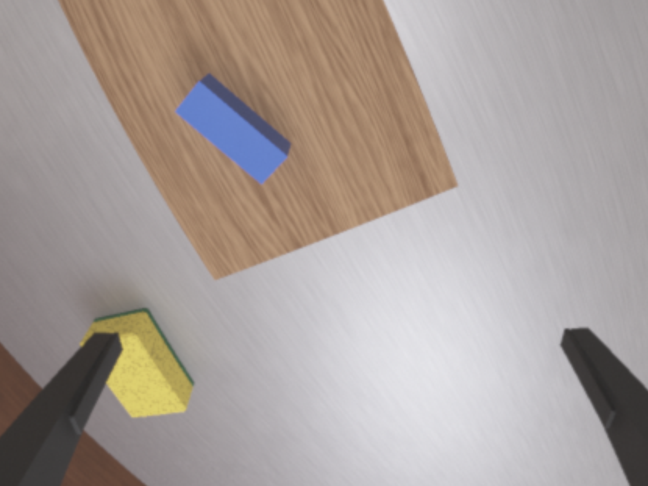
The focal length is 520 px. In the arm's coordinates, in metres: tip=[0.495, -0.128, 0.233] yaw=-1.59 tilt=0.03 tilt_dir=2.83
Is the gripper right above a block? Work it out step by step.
Block: at (234, 128)
Where the gripper would land: (342, 74)
Gap right in the image ≈ -0.074 m
Gap up in the image ≈ -0.031 m
Image right, in the arm's axes = (cos(yaw), sin(yaw)) = (cos(-1.59), sin(-1.59)) = (-0.019, -1.000)
Image up, in the arm's axes = (-sin(yaw), cos(yaw)) = (1.000, -0.019)
Move = gap right × image right + gap up × image up = -0.074 × (-0.019, -1.000) + (-0.031) × (1.000, -0.019) = (-0.030, 0.075) m
Target = tip + move = (0.495, -0.128) + (-0.030, 0.075) = (0.465, -0.053) m
Distance to move = √((-0.030)² + 0.075²) = 0.081 m
Lined up (within 0.02 m)? 0.081 ≥ 0.02, so no
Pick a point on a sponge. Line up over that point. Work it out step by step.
Sponge: at (144, 366)
Where the gripper would land: (342, 74)
Gap right in the image ≈ -0.179 m
Gap up in the image ≈ -0.246 m
Image right, in the arm's axes = (cos(yaw), sin(yaw)) = (cos(-1.59), sin(-1.59)) = (-0.019, -1.000)
Image up, in the arm's axes = (-sin(yaw), cos(yaw)) = (1.000, -0.019)
Move = gap right × image right + gap up × image up = -0.179 × (-0.019, -1.000) + (-0.246) × (1.000, -0.019) = (-0.243, 0.184) m
Target = tip + move = (0.495, -0.128) + (-0.243, 0.184) = (0.252, 0.056) m
Distance to move = √((-0.243)² + 0.184²) = 0.305 m
Lined up before moving (within 0.02 m)? 0.305 ≥ 0.02, so no
